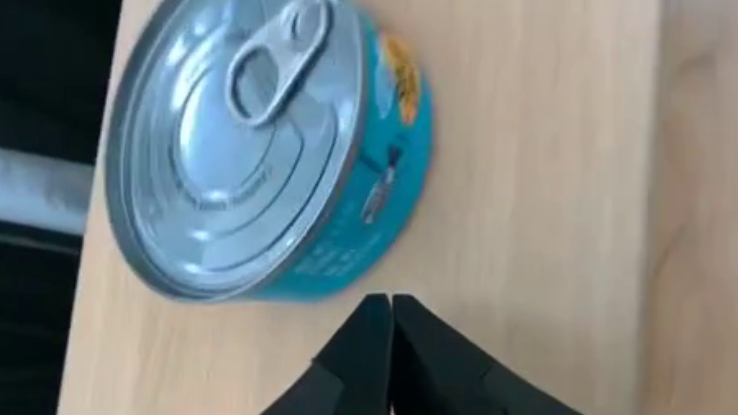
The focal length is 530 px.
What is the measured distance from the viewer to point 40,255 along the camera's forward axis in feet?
3.178

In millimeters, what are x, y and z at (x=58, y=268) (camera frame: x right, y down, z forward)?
(-610, 118, 996)

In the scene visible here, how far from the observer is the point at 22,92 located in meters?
0.910

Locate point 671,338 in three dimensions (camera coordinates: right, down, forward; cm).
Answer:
(12.2, 5.3, 21.9)

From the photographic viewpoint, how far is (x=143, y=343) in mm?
172

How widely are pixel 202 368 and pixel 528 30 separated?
126mm

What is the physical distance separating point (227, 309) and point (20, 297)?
99.5cm

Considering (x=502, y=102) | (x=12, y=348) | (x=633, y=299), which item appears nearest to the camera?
(x=633, y=299)

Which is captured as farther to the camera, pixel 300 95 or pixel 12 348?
pixel 12 348

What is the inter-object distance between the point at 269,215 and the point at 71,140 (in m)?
1.000

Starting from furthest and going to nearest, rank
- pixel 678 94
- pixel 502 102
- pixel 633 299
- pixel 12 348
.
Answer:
1. pixel 12 348
2. pixel 678 94
3. pixel 502 102
4. pixel 633 299

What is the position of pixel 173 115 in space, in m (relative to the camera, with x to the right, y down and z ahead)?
(-0.053, -0.025, 0.140)

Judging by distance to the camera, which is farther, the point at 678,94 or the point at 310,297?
the point at 678,94

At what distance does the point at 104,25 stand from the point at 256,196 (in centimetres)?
121.9

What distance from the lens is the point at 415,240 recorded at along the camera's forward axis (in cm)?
12.4

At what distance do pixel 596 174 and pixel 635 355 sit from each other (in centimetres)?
3.4

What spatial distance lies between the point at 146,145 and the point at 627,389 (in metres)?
0.128

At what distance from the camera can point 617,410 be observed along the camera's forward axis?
96 mm

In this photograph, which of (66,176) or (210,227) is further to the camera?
(66,176)

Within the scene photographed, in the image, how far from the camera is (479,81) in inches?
4.80

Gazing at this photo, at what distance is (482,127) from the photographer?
0.119 meters

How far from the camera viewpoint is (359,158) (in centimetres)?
11.1

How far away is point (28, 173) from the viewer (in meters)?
0.880
